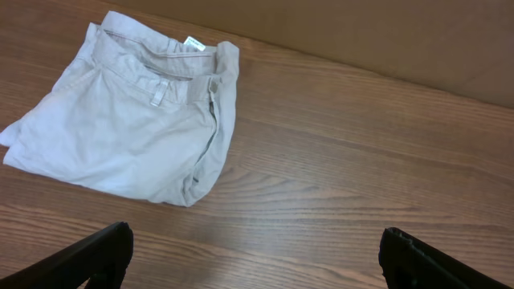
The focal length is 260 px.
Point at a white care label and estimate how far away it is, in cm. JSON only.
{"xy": [191, 41], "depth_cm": 45.6}
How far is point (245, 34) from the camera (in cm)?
49.6
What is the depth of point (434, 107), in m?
0.525
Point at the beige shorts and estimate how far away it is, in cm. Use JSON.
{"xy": [125, 133], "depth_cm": 36.7}
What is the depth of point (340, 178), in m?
0.449
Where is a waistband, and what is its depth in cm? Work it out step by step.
Position in the image: (150, 54)
Endpoints: (94, 41), (209, 81)
Size in pixels = sqrt((209 - 94)**2 + (81 - 41)**2) = 122 px
Physical size ~ 18.0 cm
Distance = focal length * physical size / size in pixels = 260 * 18.0 / 122 = 38.4 cm
